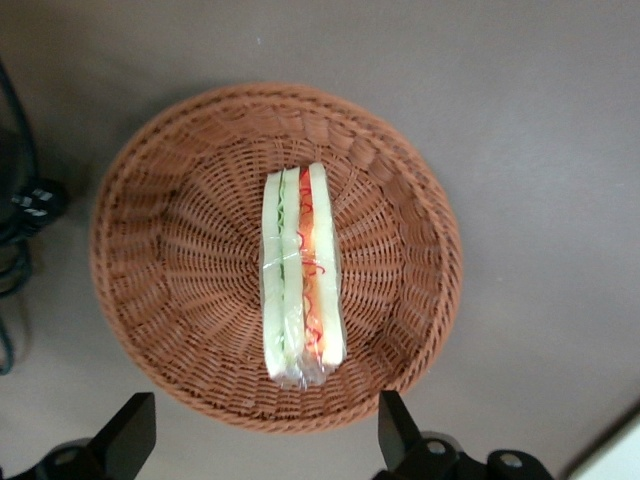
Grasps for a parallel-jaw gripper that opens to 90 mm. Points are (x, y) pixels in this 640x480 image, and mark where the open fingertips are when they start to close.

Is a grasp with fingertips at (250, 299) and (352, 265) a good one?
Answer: Yes

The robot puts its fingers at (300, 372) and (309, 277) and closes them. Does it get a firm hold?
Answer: No

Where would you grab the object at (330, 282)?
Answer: [[245, 278], [357, 268]]

